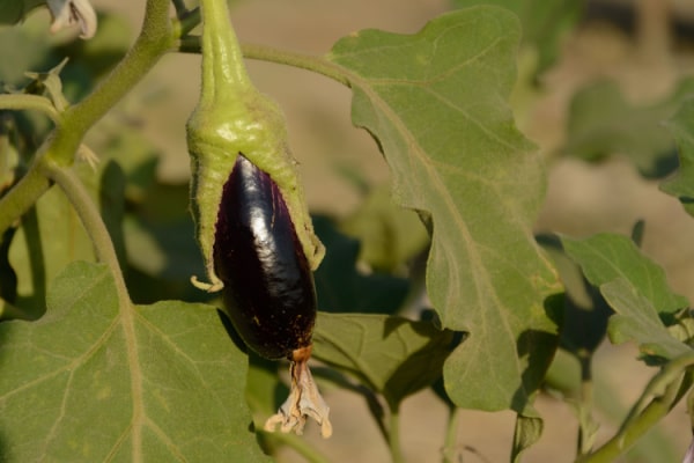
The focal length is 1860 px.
depth from camera for the eggplant near (268, 286)
Roughly is fine.
=> 19 inches
How far are the eggplant near (268, 286) and the small leaf near (463, 188) from each other? Roughly is fine.
=> 3 inches
depth from camera for the small leaf near (463, 188)
Roughly is fine.
=> 21 inches
Please report the distance between the lens and the green stem near (281, 59). Roughly is fine.
=> 20 inches
What depth would a depth sensor at the camera report for the surface at (81, 287)? Roughly is fine.
=> 20 inches
From where this photo was taken, how far away is the surface at (227, 357)? Roughly is fine.
=> 20 inches
